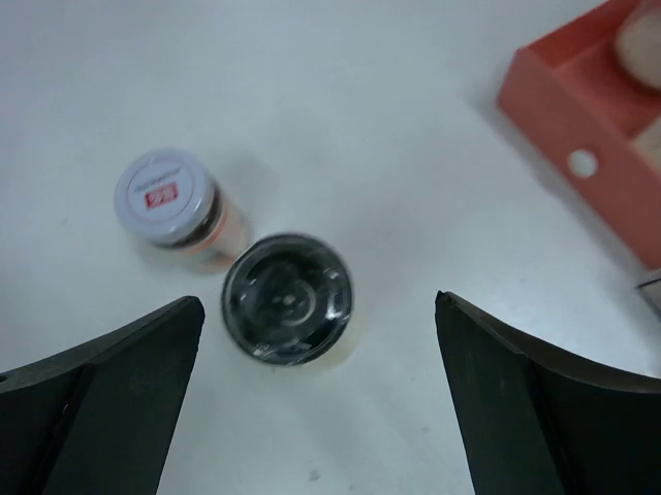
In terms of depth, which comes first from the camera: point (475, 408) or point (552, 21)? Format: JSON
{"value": "point (475, 408)"}

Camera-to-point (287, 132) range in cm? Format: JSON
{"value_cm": 36.3}

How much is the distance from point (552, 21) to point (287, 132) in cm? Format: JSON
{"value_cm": 26.5}

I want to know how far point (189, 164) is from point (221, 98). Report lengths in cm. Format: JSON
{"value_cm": 15.5}

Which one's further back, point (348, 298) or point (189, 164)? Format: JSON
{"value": "point (189, 164)"}

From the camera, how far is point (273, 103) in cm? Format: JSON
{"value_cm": 37.3}

